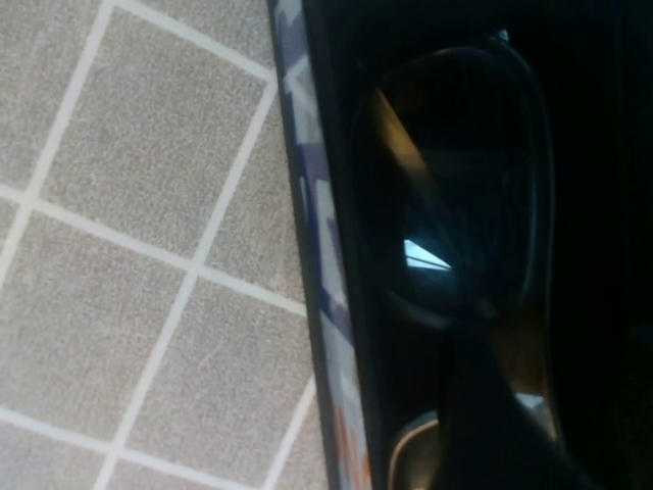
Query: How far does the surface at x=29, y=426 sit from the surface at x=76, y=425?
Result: 11 millimeters.
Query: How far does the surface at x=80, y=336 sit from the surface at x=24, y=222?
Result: 29 millimeters.
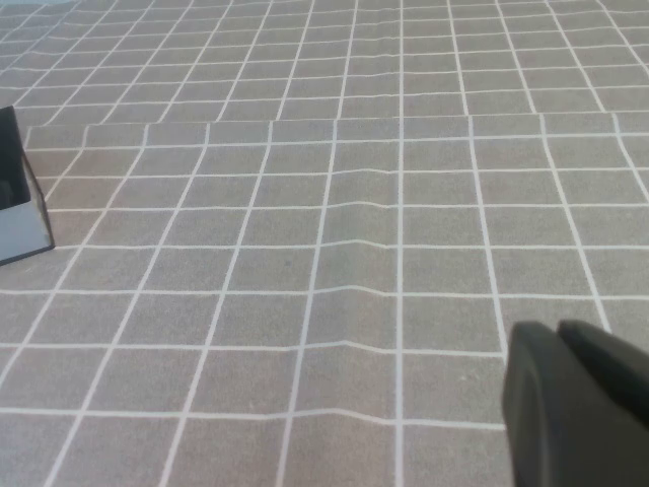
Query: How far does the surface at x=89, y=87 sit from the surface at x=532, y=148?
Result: 392 millimeters.
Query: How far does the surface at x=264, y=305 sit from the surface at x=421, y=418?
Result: 105 millimeters.
